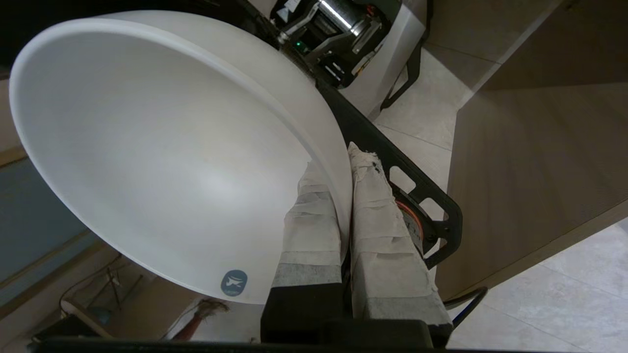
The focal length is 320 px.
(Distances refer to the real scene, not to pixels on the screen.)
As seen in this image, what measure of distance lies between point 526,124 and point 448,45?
590 mm

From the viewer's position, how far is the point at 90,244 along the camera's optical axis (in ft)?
5.406

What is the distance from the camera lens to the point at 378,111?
1020 mm

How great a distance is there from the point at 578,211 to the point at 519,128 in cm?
27.9

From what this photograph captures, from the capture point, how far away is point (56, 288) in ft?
5.000

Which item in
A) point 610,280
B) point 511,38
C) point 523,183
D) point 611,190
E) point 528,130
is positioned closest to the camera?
point 611,190

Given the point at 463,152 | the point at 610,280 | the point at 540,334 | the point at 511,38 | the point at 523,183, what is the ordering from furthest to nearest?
1. the point at 540,334
2. the point at 610,280
3. the point at 511,38
4. the point at 463,152
5. the point at 523,183

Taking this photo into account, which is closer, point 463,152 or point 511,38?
point 463,152

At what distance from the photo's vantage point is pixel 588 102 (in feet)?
1.335

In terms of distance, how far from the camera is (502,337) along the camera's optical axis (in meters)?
1.455

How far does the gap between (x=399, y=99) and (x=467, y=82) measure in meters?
0.224

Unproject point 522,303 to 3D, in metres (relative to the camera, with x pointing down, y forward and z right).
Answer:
(0.535, 1.326, 0.868)

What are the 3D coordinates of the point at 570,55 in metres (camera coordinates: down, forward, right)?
(-0.211, 0.543, 0.439)

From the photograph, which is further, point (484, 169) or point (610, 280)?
point (610, 280)

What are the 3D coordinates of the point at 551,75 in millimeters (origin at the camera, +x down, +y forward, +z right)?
(-182, 561, 419)

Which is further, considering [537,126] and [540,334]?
[540,334]

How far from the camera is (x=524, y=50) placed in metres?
0.812

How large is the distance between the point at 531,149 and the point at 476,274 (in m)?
0.213

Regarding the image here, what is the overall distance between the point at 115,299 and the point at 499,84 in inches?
128.16

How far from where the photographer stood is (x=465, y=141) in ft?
2.484

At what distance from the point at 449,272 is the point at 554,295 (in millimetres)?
1164

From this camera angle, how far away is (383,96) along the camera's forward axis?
3.067 ft

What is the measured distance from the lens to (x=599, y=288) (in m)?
1.153
